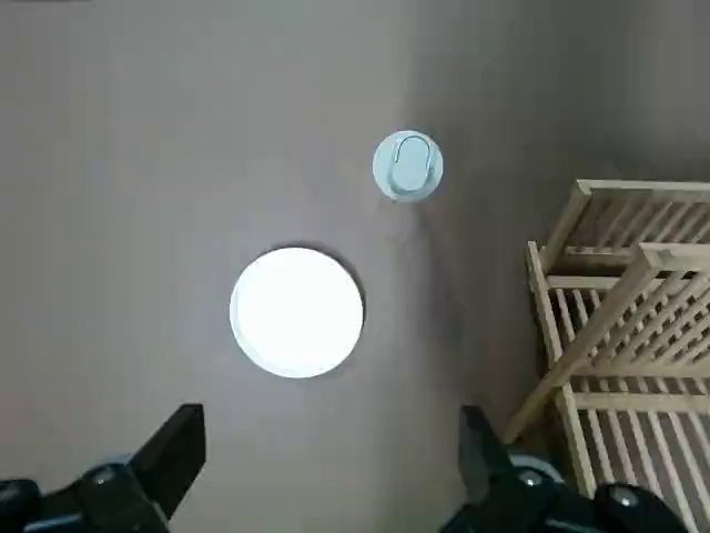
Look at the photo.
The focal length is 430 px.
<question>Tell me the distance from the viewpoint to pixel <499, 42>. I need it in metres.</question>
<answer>About 0.552 metres.</answer>
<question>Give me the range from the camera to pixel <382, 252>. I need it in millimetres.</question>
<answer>I'd estimate 601 millimetres.</answer>
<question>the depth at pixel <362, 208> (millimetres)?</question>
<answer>Maybe 591 millimetres.</answer>
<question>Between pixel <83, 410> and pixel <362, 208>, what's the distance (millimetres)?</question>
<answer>Around 516 millimetres.</answer>
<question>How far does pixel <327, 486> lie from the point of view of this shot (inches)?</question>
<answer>It's roughly 25.8 inches from the lens.</answer>
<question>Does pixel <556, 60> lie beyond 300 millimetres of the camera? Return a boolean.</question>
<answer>True</answer>
